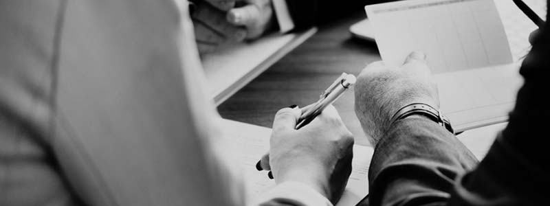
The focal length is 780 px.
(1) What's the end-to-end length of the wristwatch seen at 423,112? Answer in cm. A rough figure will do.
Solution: 6 centimetres
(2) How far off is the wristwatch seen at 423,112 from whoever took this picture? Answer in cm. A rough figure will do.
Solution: 92 centimetres
